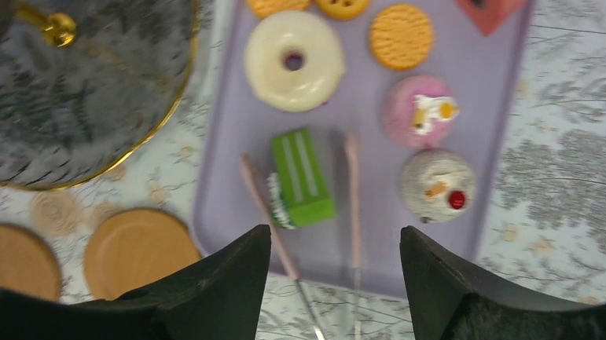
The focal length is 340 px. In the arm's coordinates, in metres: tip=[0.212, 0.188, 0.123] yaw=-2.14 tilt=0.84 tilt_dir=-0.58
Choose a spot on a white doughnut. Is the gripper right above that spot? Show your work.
White doughnut: at (292, 31)
Spot straight below the gripper: (334, 215)
Gap right in the image ≈ -0.027 m
Gap up in the image ≈ 0.124 m
Image right, in the arm's axes = (cos(yaw), sin(yaw)) = (cos(-2.14), sin(-2.14)) = (-0.539, -0.842)
Image up, in the arm's axes = (-sin(yaw), cos(yaw)) = (0.842, -0.539)
Move = gap right * image right + gap up * image up = -0.027 * (-0.539, -0.842) + 0.124 * (0.842, -0.539) = (0.119, -0.044) m
Goal = tip + move = (0.212, 0.188) + (0.119, -0.044) = (0.331, 0.144) m
Distance to move = sqrt(0.119^2 + (-0.044)^2) = 0.127 m
Lined up (within 0.02 m)? 0.127 >= 0.02, so no
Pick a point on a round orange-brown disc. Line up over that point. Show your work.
Round orange-brown disc: at (140, 249)
Spot straight below the gripper: (334, 215)
Gap right in the image ≈ -0.149 m
Gap up in the image ≈ -0.029 m
Image right, in the arm's axes = (cos(yaw), sin(yaw)) = (cos(-2.14), sin(-2.14)) = (-0.539, -0.842)
Image up, in the arm's axes = (-sin(yaw), cos(yaw)) = (0.842, -0.539)
Move = gap right * image right + gap up * image up = -0.149 * (-0.539, -0.842) + (-0.029) * (0.842, -0.539) = (0.056, 0.141) m
Goal = tip + move = (0.212, 0.188) + (0.056, 0.141) = (0.268, 0.329) m
Distance to move = sqrt(0.056^2 + 0.141^2) = 0.152 m
Lined up to begin with (within 0.02 m)? 0.152 >= 0.02, so no
